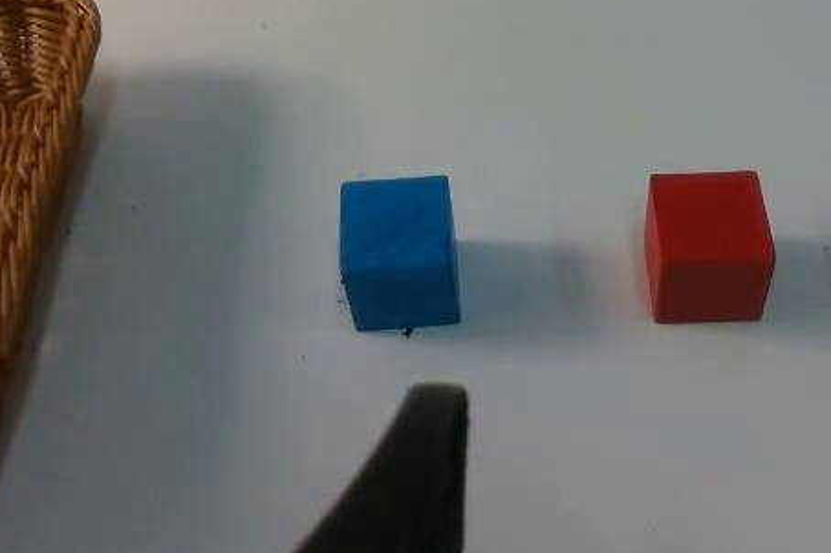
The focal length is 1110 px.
Q: What's the span of the blue cube at (399,282) along its longest direction?
A: 65 mm.
Q: Which has the larger distance to the camera, the red cube at (709,237) or the basket?
A: The basket.
Q: What's the blue cube at (399,282)'s width?
A: 46 mm.
Q: How much distance lies between the basket at (10,54) and the red cube at (709,237), point to point?
A: 353 mm.
